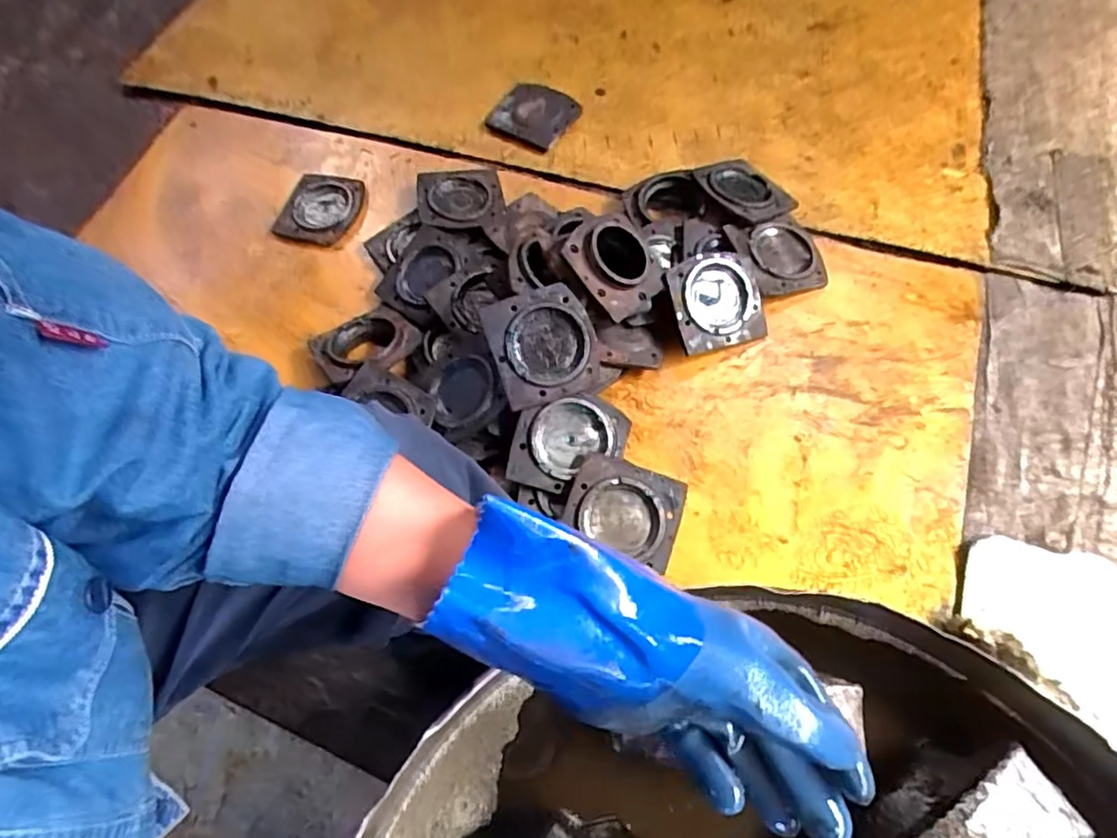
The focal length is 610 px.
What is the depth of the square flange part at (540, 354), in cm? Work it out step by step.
Opposite edges: (529, 290), (562, 396)
Real size ≈ 16.6 cm
Apparent size = √((562 - 529)² + (396 - 290)²) = 111 px
Distance from the camera = focal length · real size / apparent size = 610 · 16.6 / 111 = 91.2 cm
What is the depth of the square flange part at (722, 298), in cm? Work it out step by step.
Opposite edges: (705, 253), (729, 347)
Real size ≈ 16.2 cm
Apparent size = √((729 - 705)² + (347 - 253)²) = 97 px
Distance from the camera = focal length · real size / apparent size = 610 · 16.2 / 97 = 101.9 cm
